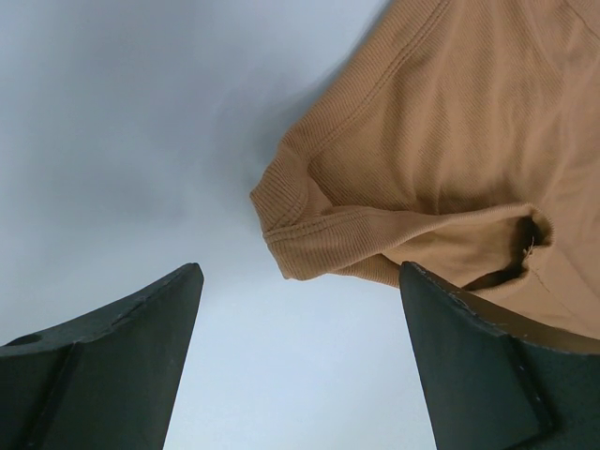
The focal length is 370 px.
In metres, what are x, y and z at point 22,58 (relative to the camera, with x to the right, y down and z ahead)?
(-0.099, -0.060, 0.128)

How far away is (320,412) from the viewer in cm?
24.5

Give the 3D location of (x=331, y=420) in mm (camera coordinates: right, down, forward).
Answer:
(20, 133, 252)

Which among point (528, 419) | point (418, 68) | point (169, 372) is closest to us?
point (528, 419)

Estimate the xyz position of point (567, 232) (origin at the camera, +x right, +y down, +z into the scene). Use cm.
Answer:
(21.2, 0.4, 29.0)

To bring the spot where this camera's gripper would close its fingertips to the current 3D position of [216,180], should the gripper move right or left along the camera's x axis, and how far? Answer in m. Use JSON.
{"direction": "left", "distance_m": 0.038}

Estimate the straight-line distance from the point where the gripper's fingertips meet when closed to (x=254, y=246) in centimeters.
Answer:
4.5

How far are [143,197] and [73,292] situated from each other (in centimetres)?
5.2

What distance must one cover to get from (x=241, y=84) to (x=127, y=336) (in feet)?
0.378

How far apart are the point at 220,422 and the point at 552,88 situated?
29.0 cm

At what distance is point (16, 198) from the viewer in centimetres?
14.1

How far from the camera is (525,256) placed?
239 millimetres

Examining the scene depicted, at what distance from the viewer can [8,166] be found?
0.136 meters

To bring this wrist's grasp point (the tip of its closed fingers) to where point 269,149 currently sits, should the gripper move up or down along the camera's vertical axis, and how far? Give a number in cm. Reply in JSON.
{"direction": "up", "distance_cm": 5.5}

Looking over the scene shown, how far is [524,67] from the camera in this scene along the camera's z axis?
0.215 metres

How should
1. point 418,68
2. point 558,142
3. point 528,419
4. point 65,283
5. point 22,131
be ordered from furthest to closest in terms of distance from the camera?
point 558,142 → point 418,68 → point 65,283 → point 22,131 → point 528,419

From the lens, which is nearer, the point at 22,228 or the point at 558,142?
the point at 22,228

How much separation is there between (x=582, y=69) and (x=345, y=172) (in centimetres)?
17.9

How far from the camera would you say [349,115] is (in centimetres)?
18.2

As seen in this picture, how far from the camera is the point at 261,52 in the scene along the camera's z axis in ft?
0.518

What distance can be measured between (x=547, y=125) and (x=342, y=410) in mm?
236

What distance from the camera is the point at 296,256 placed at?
15.8 centimetres

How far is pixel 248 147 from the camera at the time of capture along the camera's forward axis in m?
0.170

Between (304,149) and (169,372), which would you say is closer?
(169,372)

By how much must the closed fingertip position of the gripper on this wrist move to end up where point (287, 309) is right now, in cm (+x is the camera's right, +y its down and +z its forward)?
(-0.7, 2.9, 5.8)

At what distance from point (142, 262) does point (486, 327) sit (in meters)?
0.143
